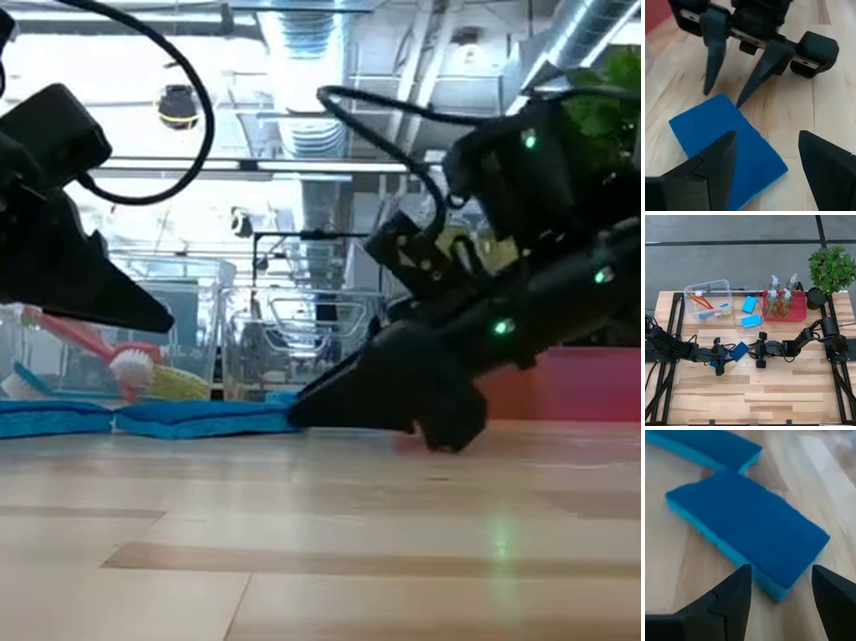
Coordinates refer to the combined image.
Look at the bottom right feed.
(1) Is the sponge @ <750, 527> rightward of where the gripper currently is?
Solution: no
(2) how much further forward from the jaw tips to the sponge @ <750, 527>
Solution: I'd say 0.038 meters.
